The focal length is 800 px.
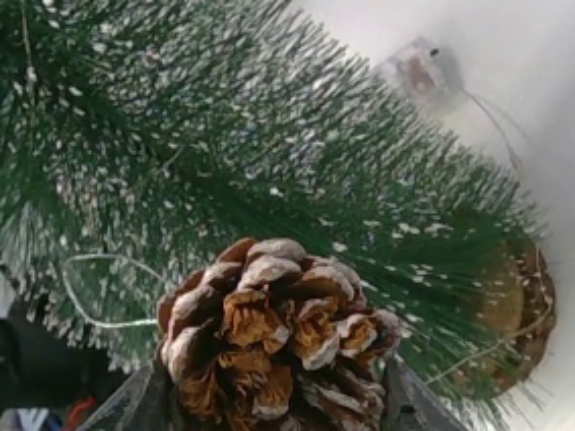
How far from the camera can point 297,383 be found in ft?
0.442

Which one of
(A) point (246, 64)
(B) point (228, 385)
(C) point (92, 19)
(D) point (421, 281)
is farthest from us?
(D) point (421, 281)

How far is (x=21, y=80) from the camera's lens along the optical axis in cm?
18.2

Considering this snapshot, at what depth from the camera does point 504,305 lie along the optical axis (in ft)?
1.014

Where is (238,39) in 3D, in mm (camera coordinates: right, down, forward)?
(-12, -43, 202)

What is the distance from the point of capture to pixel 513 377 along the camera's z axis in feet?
1.146

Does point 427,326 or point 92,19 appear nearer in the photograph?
point 92,19

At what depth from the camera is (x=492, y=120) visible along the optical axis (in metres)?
0.384

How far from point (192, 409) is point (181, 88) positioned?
0.103 m

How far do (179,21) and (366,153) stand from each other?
64mm

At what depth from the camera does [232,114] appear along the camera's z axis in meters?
0.207

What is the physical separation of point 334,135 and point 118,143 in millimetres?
59

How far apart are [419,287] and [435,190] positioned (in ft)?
0.100

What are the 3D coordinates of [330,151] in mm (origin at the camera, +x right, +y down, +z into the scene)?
(12, -17, 220)

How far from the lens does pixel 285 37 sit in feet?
0.687

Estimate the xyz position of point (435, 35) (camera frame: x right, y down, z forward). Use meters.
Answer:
(0.077, -0.093, 0.420)

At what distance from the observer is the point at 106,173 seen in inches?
7.78

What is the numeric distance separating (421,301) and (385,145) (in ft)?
0.171

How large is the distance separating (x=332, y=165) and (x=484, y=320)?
0.299 feet

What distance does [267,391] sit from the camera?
0.432 feet

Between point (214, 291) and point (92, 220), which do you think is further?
point (92, 220)

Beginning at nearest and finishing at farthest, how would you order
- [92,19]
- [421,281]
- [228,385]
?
[228,385]
[92,19]
[421,281]
